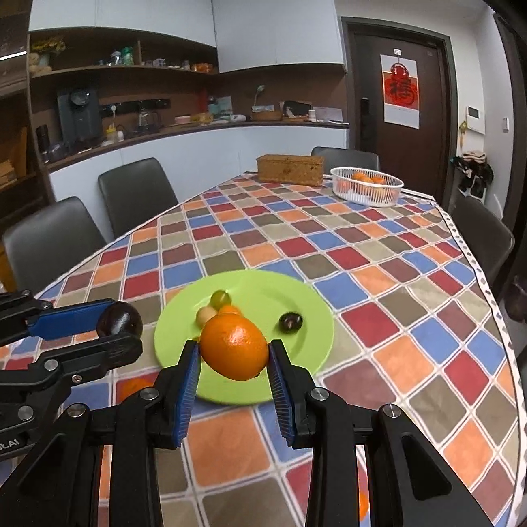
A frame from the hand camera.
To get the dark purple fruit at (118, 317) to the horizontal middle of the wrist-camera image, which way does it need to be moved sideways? Right
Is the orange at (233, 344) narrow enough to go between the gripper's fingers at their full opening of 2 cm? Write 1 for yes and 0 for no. 0
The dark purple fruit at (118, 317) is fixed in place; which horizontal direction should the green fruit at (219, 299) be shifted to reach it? Left
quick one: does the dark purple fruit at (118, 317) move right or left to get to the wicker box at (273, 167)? Right
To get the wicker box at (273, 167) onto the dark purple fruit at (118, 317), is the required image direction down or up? Down
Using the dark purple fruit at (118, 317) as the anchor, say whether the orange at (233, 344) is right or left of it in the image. Right
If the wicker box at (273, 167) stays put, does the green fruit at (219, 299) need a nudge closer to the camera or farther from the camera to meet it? Farther
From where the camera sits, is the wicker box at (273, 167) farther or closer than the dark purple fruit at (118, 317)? Farther
